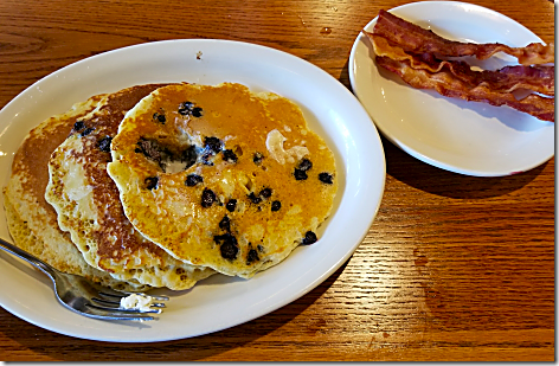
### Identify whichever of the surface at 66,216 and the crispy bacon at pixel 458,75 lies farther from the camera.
It's the crispy bacon at pixel 458,75.

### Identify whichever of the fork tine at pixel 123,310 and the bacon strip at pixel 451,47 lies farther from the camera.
It's the bacon strip.

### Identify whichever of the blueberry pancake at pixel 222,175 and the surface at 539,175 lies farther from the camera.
It's the surface at 539,175.

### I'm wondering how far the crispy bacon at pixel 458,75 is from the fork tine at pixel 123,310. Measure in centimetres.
Roughly 28.9 cm in a straight line.

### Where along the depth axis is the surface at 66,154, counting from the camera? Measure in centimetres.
Maybe 31.5 cm.

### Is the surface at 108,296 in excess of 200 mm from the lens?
Yep

